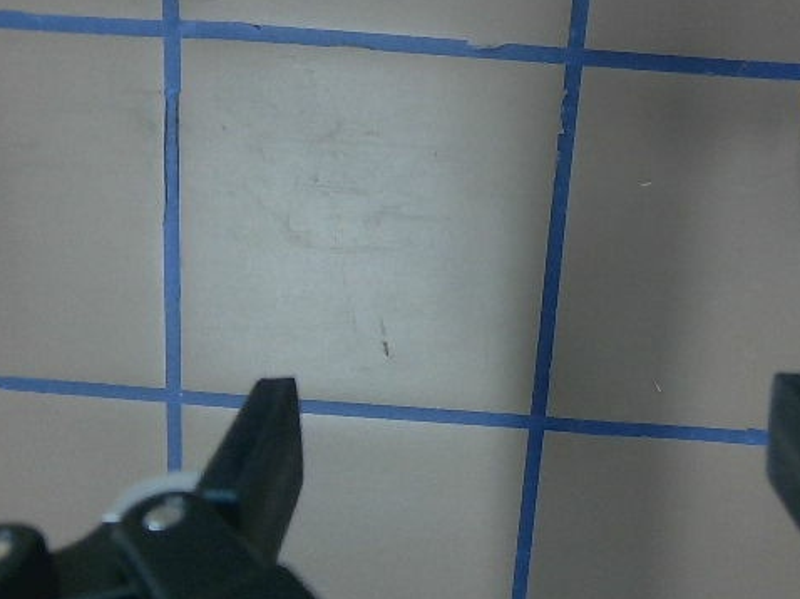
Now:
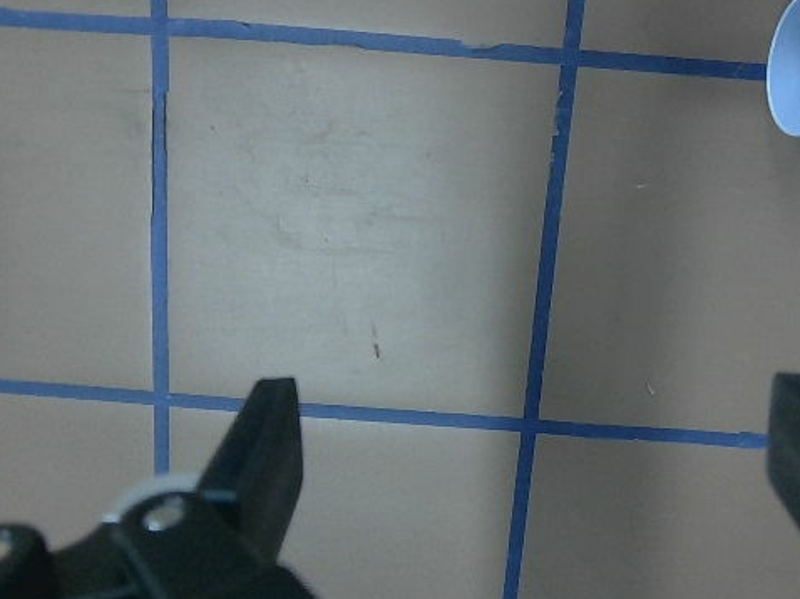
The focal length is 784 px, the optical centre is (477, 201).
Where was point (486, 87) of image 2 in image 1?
[492, 87]
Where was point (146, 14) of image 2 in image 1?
[158, 16]
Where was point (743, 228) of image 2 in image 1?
[748, 225]
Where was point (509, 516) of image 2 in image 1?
[517, 513]
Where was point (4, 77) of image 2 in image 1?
[20, 80]
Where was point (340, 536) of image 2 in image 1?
[350, 533]
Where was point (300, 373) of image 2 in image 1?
[309, 371]
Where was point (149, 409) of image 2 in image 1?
[162, 406]
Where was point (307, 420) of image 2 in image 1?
[315, 418]
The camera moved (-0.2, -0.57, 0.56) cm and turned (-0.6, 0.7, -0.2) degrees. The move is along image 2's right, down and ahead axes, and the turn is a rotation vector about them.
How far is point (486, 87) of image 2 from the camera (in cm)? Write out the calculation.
Match in image 1: (492, 87)
Lens distortion: small
With the camera's turn undone = (492, 87) rotated by (0.6, -0.7, 0.2) degrees = (483, 79)
Shift in y = 79 − 87 = -8 px, too small to triangulate
Depth by eye ≈ 45.8 cm
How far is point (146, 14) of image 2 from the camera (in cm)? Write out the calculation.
Match in image 1: (158, 16)
Lens distortion: small
With the camera's turn undone = (158, 16) rotated by (0.6, -0.7, 0.2) degrees = (147, 5)
Shift in y = 5 − 14 = -9 px, too small to triangulate
Depth by eye ≈ 44.8 cm
